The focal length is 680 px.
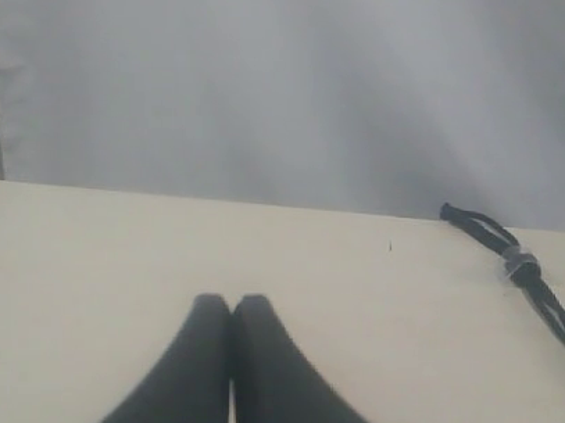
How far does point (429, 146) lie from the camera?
94.0 centimetres

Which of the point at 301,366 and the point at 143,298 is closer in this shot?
the point at 301,366

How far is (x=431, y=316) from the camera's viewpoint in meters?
0.577

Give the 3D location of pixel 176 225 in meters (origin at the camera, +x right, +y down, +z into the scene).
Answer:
(-0.104, 0.014, 0.666)

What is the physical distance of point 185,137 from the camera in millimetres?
955

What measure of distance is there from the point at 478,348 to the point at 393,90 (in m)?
0.452

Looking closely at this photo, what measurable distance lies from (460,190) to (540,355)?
0.444m

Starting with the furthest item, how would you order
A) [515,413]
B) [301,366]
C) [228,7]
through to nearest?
[228,7], [515,413], [301,366]

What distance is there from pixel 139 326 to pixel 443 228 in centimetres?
37.7

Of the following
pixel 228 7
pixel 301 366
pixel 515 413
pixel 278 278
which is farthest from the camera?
pixel 228 7

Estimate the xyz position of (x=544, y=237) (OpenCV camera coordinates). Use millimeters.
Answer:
(281, 27, 762)

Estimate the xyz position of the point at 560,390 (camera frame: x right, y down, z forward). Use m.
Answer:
(0.195, 0.126, 0.509)

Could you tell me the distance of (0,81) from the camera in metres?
0.969

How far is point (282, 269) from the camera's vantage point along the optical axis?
0.614 m

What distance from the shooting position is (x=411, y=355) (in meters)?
0.521

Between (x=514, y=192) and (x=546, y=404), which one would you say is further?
(x=514, y=192)

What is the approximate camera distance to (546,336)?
574 mm

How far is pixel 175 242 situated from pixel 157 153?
0.362 metres

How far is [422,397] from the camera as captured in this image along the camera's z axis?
47.9cm

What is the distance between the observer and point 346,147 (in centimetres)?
94.5

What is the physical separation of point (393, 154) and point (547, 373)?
468mm

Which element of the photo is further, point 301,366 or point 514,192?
point 514,192

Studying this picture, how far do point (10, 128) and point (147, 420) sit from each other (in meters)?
1.014
